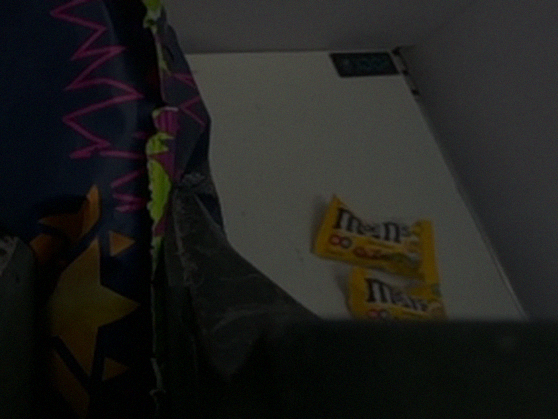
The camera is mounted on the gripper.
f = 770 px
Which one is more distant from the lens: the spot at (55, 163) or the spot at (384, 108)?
spot at (384, 108)
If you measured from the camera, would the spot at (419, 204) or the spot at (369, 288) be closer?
spot at (369, 288)
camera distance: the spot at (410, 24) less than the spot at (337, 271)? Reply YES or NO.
NO
